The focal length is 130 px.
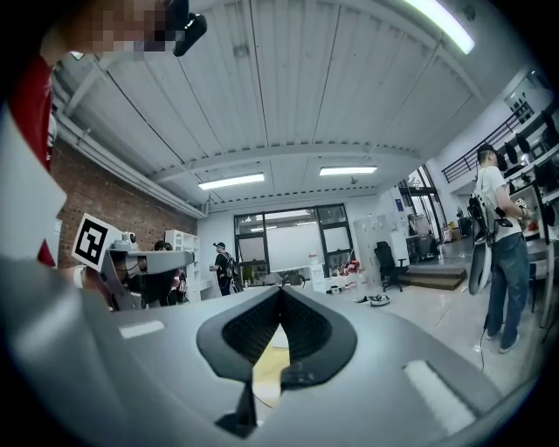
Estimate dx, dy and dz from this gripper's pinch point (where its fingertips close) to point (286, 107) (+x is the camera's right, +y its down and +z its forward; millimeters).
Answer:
(56, -1397, 1174)

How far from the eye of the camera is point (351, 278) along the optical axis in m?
2.869

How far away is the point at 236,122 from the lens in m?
1.388

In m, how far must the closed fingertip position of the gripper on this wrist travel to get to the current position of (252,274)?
3.789

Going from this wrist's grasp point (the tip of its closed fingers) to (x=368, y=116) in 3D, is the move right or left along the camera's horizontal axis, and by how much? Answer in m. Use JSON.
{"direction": "right", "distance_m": 1.215}

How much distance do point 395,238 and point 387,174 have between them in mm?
1742

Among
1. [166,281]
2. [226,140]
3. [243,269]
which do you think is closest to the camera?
[166,281]

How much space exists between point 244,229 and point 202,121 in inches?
116.31

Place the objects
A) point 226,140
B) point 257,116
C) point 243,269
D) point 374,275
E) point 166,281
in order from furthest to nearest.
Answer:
1. point 243,269
2. point 374,275
3. point 226,140
4. point 257,116
5. point 166,281

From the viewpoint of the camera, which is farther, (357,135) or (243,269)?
(243,269)

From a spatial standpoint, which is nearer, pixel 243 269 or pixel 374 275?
pixel 374 275

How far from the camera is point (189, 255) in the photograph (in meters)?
0.190

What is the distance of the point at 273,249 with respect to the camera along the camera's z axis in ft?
11.974

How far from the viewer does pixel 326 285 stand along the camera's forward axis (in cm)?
309.9

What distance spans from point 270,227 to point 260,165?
6.351ft

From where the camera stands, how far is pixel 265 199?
11.963 ft

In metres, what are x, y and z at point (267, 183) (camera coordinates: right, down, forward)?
(-0.332, -0.856, 2.980)

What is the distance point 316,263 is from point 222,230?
2706mm

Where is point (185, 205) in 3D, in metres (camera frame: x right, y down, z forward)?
(-2.134, -0.329, 2.518)

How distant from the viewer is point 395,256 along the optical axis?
107.76 inches

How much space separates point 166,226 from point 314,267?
3.465m

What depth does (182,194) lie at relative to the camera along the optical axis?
2.749 meters

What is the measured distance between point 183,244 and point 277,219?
8.314 ft

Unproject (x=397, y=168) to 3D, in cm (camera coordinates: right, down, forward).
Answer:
(288.7, -128.6, 251.2)

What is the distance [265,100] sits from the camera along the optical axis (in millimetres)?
1165

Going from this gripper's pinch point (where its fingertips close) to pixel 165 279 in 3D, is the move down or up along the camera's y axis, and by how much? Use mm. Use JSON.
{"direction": "down", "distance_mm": 51}

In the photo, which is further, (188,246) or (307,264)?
(307,264)
